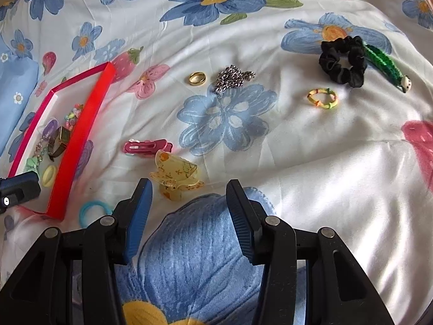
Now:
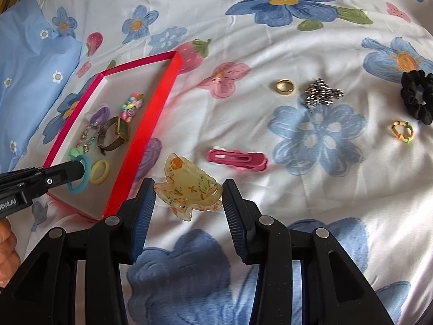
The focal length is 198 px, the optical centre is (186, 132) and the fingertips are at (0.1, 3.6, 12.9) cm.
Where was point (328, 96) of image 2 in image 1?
[237, 79]
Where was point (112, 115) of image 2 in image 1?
[58, 126]
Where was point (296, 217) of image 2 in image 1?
[197, 193]
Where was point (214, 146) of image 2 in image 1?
[130, 139]
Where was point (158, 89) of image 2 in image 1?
[91, 97]
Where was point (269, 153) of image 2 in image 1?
[176, 139]
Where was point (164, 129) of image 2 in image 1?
[96, 131]
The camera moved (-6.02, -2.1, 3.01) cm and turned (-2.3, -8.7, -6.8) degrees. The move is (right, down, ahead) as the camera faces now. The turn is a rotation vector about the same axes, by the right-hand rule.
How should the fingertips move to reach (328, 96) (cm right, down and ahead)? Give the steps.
Same point in image 1: (237, 79)
Lens distortion: too large to triangulate
Depth ~ 18.2 cm
Right of the camera ~ 16.3 cm
Down from the camera ~ -4.1 cm
From the fingertips = (right, down, depth) - fingertips = (16.3, -4.1, 18.2) - (0.1, 3.6, 12.9) = (16.2, -7.7, 5.3) cm
Is that point where the fingertips would close? no
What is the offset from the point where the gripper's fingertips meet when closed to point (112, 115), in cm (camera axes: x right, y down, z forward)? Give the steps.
Same point in image 1: (58, 126)
Lens distortion: too large to triangulate
Depth ~ 33.3 cm
Right of the camera ~ -13.2 cm
Down from the camera ~ -3.1 cm
From the fingertips = (right, down, depth) - fingertips = (-13.2, -3.1, 33.3) - (0.1, 3.6, 12.9) = (-13.3, -6.7, 20.4) cm
Is that point where the fingertips would close? no
